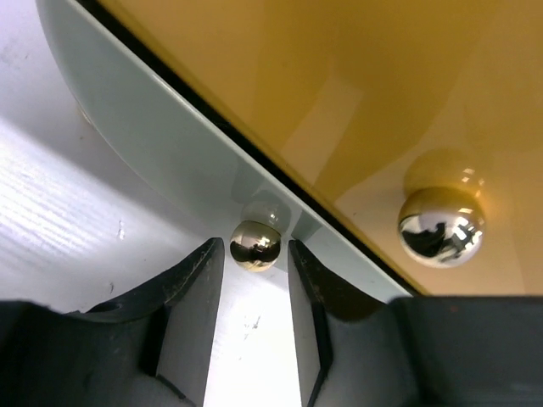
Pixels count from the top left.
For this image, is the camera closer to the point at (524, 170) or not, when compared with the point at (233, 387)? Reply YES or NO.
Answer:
YES
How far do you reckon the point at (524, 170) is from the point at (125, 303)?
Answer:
Roughly 10.4 centimetres
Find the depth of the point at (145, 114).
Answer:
Roughly 10.8 centimetres
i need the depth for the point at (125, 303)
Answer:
Roughly 7.7 centimetres
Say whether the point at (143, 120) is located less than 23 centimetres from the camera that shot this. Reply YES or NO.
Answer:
YES
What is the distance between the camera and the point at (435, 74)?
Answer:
Roughly 7.3 centimetres
